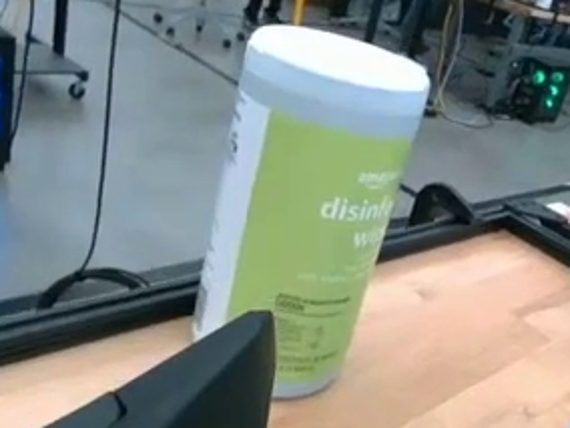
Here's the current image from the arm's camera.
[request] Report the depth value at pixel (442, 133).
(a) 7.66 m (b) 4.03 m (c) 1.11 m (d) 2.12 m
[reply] b
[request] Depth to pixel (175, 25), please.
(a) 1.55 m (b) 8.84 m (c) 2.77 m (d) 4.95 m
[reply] d
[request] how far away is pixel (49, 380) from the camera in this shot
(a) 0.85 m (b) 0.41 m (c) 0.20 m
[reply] b
